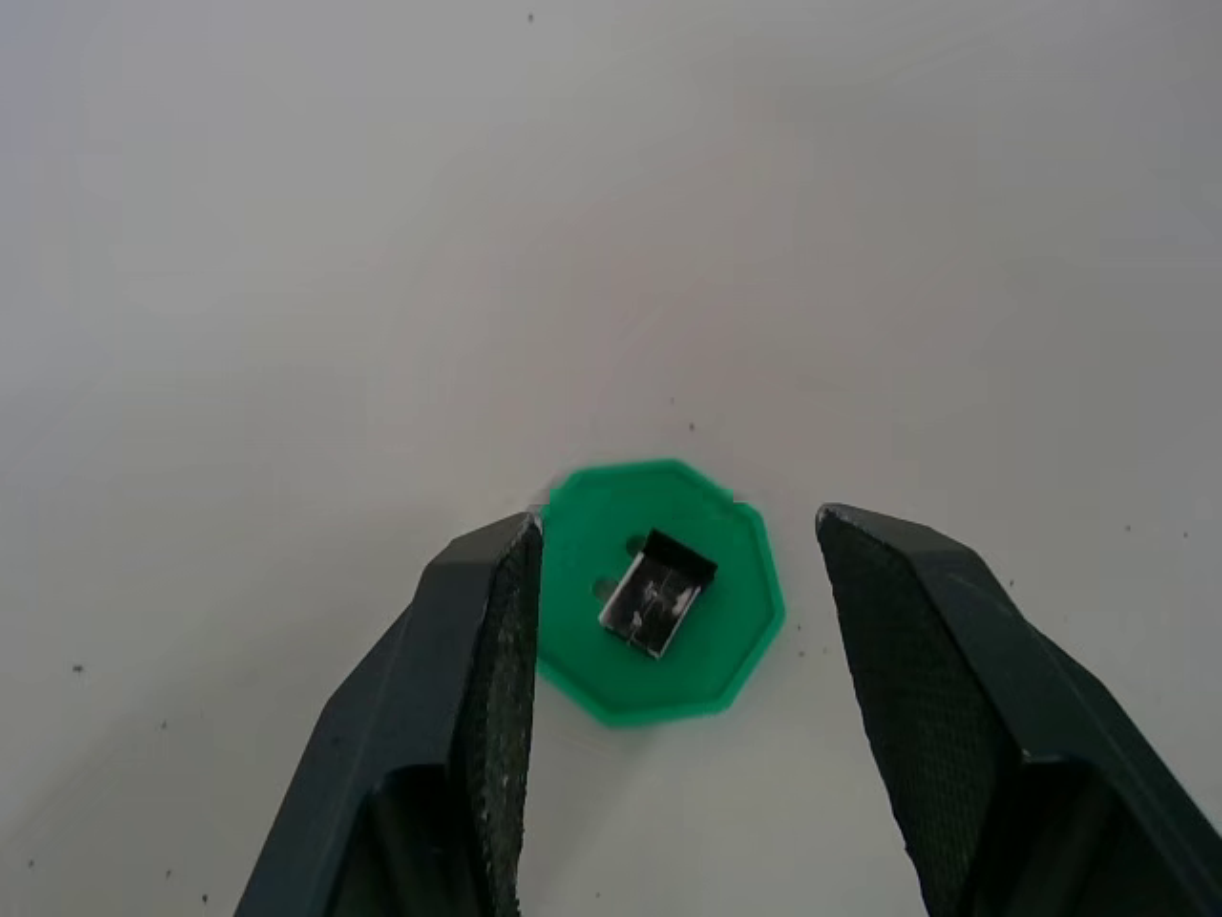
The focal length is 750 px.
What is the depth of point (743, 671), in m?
0.123
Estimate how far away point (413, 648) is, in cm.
6.6
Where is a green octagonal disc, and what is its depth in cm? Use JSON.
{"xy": [600, 514], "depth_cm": 13.6}
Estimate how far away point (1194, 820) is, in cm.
5.6
